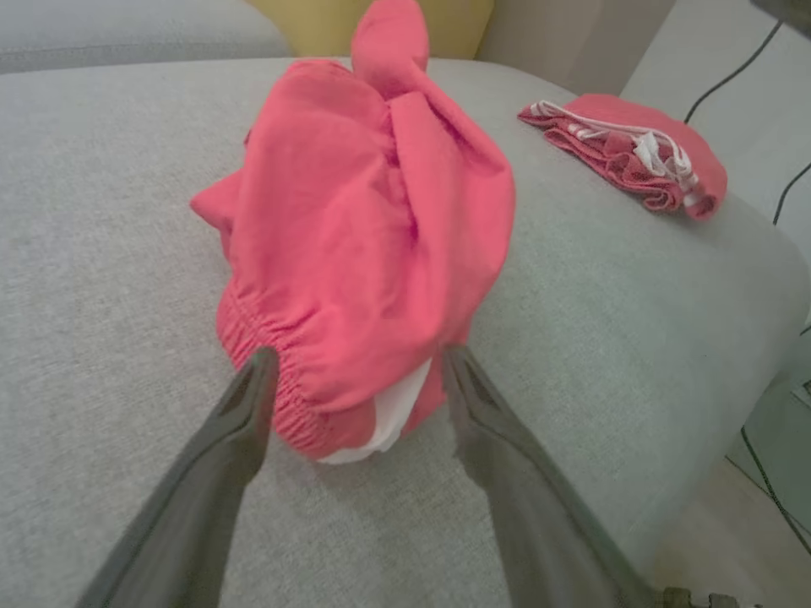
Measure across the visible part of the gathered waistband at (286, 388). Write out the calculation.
Physical size: about 6.2 cm
Edges: (224, 290), (327, 452)
Size in the image = sqrt((327 - 224)^2 + (452 - 290)^2) = 192 px
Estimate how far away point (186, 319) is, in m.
0.170
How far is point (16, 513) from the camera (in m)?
0.119
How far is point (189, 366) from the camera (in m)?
0.158
